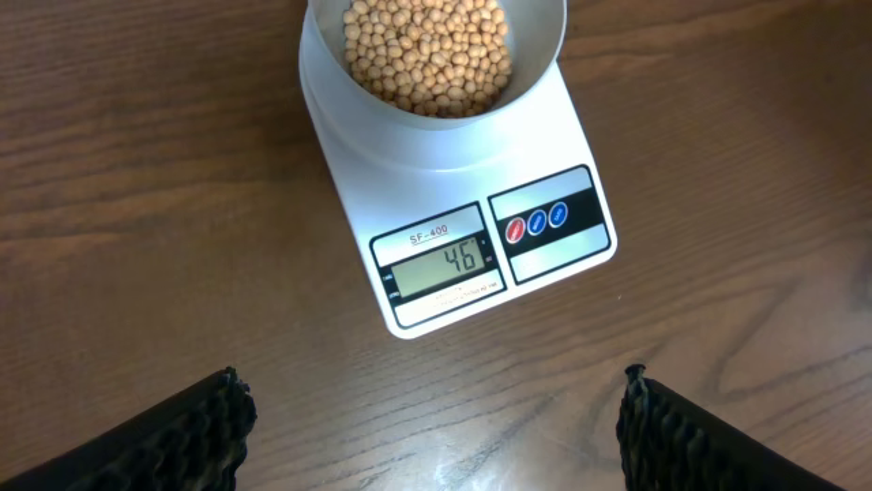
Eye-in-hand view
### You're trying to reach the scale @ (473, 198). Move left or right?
right

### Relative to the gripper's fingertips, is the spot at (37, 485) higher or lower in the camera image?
lower

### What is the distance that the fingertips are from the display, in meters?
0.162

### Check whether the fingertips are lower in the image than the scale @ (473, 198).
yes

